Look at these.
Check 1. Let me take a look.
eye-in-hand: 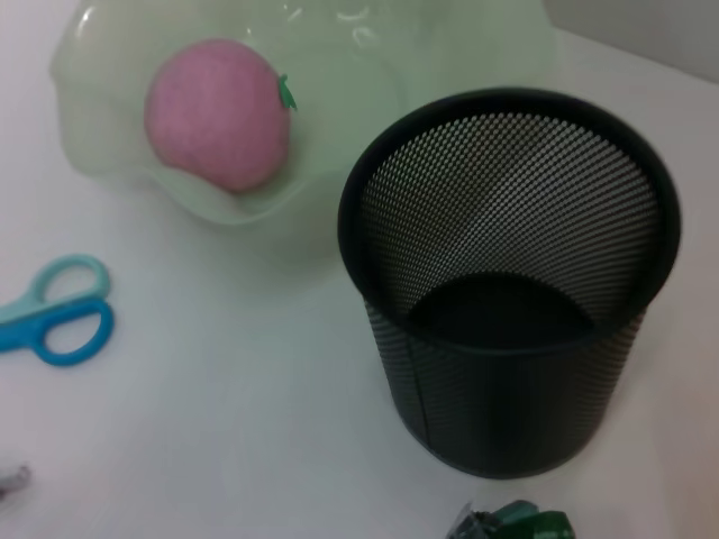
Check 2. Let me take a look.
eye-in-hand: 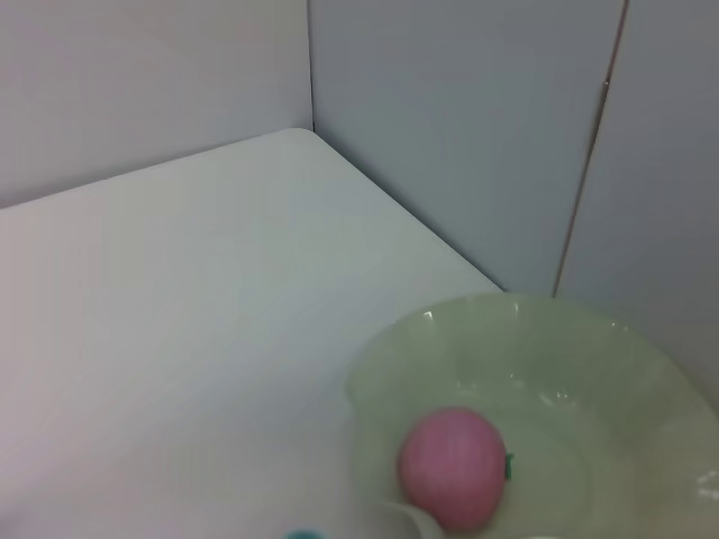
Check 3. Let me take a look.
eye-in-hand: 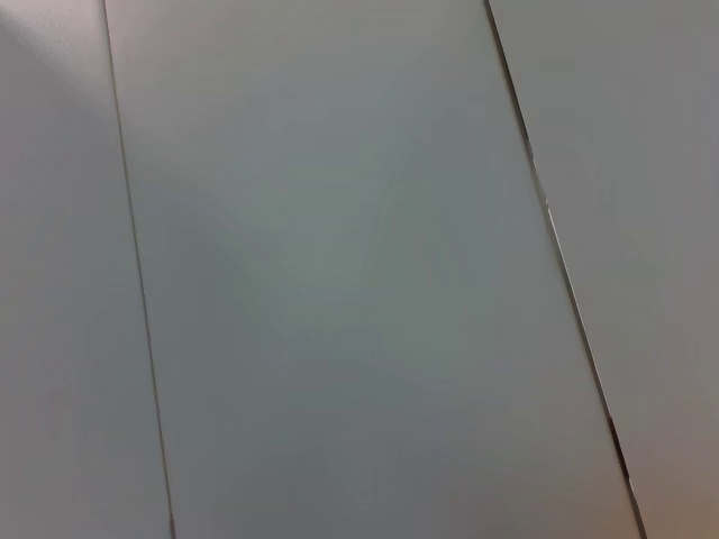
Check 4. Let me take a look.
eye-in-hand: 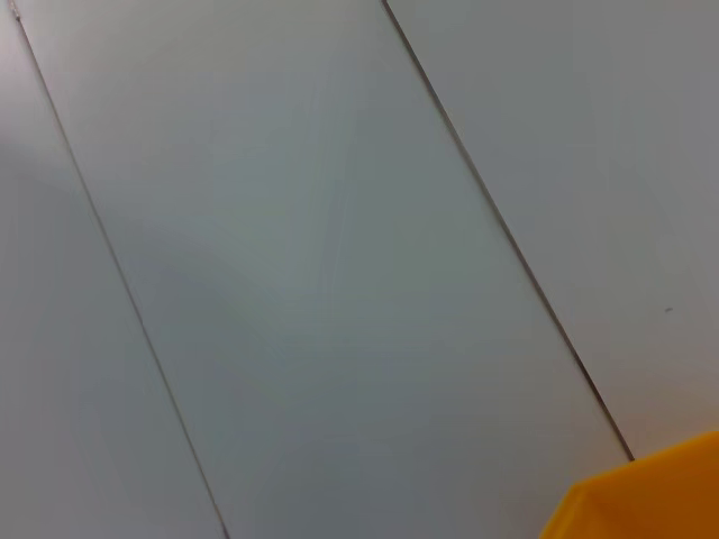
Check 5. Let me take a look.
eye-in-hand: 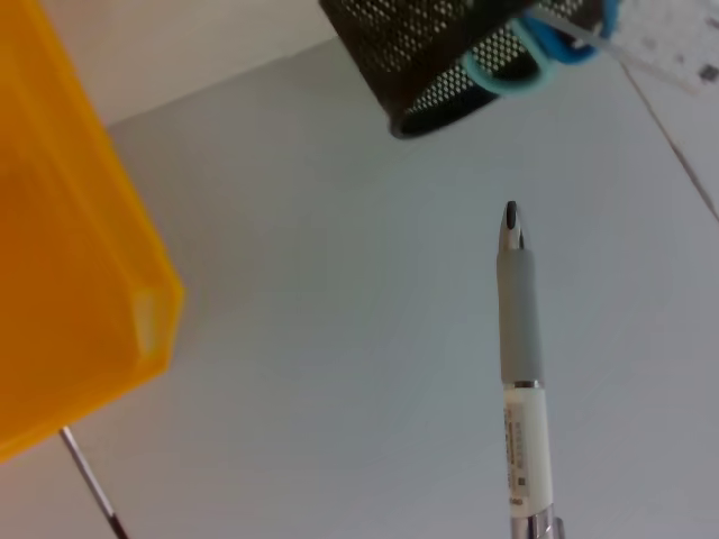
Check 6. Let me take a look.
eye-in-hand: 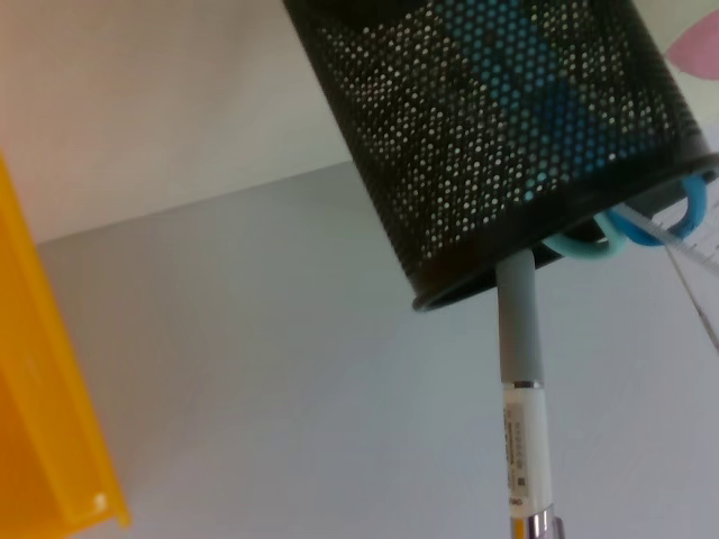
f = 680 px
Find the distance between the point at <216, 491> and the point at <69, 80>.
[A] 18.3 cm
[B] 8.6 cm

A

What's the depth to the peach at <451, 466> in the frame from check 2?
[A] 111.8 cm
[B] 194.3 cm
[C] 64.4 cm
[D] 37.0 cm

D

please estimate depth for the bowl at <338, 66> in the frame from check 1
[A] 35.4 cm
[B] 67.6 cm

A

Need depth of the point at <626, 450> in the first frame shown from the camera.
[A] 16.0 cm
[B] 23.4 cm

B

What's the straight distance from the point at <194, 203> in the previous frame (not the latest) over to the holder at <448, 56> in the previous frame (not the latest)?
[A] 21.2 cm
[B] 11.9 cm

A

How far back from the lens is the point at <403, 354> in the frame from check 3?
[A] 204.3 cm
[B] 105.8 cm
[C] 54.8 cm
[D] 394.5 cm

C

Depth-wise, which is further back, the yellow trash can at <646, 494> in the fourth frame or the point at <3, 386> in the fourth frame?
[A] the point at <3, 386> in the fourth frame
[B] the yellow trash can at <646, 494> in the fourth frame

A

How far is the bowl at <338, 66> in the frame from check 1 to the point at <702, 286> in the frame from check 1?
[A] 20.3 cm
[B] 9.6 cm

A

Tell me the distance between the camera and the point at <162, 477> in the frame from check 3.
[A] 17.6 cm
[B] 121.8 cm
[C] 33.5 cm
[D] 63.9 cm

D

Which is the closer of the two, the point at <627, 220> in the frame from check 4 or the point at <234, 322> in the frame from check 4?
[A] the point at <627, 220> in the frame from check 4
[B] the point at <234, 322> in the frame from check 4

A

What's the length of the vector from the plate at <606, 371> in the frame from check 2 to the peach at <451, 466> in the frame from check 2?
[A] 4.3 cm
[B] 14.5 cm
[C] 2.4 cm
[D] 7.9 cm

B

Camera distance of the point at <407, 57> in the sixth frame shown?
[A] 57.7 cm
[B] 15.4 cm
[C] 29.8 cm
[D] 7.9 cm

B

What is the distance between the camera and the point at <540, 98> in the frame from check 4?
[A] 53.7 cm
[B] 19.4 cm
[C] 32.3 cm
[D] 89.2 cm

A

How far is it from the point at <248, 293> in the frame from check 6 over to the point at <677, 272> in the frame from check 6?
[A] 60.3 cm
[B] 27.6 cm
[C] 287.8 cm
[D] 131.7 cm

B

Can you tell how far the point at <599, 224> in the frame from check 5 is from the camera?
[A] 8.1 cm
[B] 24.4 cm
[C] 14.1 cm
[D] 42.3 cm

D

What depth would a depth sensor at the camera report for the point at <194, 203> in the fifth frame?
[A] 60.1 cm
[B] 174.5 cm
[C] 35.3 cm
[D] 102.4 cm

C

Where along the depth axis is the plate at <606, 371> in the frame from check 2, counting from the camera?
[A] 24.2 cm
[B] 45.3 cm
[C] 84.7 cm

B

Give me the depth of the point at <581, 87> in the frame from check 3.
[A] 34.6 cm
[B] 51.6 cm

B

